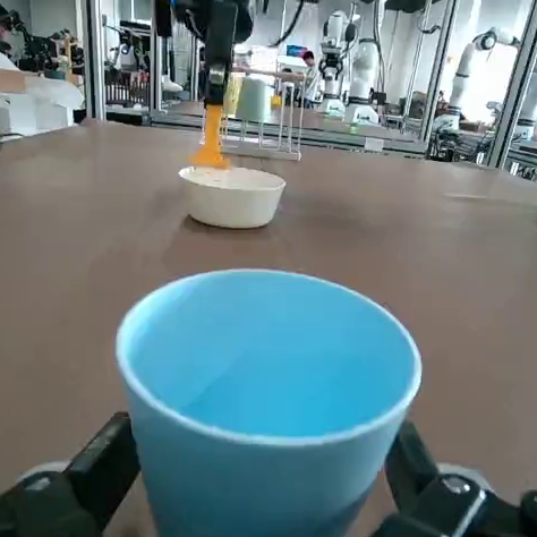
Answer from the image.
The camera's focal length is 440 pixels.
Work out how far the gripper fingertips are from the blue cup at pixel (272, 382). 1.4 centimetres
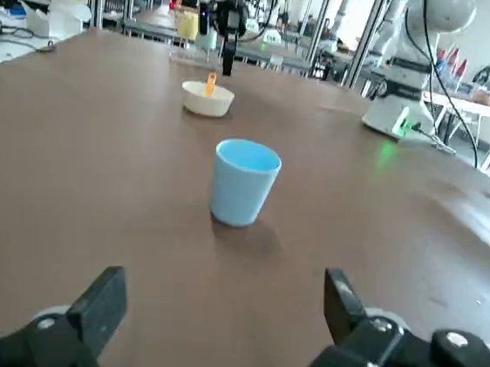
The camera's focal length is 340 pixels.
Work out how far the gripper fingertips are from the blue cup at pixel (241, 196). 21.6 centimetres
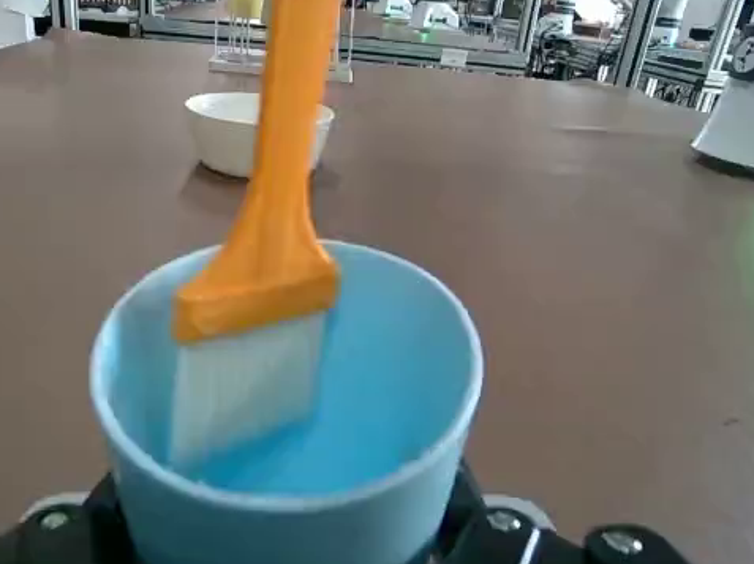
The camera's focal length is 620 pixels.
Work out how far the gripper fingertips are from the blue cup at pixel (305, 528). 7.6 centimetres
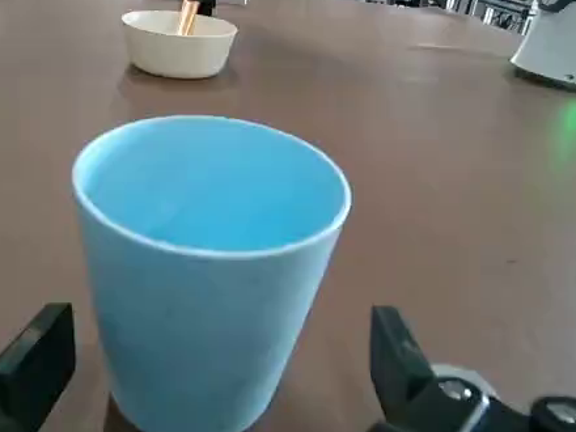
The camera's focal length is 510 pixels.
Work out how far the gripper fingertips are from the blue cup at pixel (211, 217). 3.5 centimetres
